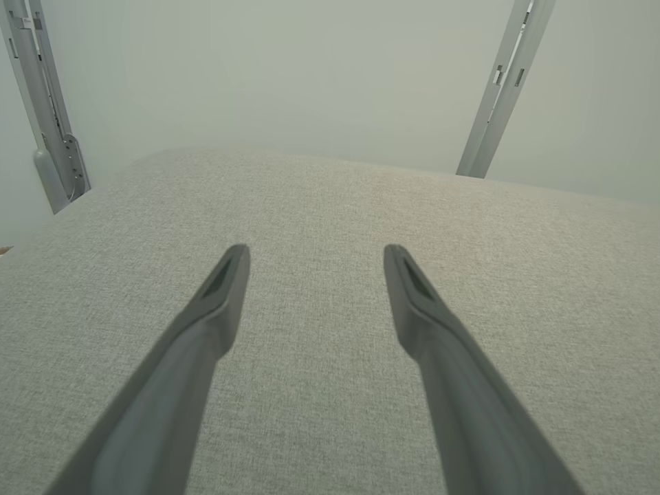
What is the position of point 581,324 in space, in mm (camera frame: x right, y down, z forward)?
(196, 60, 271)

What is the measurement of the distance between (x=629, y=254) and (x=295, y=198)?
36.0 centimetres

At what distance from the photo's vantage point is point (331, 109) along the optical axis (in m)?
0.747

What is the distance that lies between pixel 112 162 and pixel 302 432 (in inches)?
35.85

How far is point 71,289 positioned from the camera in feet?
0.778

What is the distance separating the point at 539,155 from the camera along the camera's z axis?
80.7 cm

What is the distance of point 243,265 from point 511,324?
0.236m

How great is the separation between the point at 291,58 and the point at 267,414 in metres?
0.703

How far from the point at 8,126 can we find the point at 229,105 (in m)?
0.439

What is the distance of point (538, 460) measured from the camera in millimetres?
55

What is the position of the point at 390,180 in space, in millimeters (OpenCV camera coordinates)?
(81, -91, 454)

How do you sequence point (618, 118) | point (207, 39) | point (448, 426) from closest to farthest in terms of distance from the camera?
point (448, 426) → point (207, 39) → point (618, 118)

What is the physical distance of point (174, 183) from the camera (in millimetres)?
386

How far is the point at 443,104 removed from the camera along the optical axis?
74.1cm

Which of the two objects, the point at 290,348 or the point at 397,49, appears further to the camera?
the point at 397,49

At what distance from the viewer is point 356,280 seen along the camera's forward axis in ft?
0.908

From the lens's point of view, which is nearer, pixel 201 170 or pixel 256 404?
pixel 256 404

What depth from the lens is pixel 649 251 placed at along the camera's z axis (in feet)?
1.234

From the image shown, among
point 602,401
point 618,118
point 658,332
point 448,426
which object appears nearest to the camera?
point 448,426

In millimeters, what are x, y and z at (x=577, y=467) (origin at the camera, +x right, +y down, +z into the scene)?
(141, 126, 196)

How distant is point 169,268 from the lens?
264 millimetres

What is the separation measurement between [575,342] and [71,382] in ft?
1.123

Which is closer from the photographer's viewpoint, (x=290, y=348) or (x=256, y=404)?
(x=256, y=404)
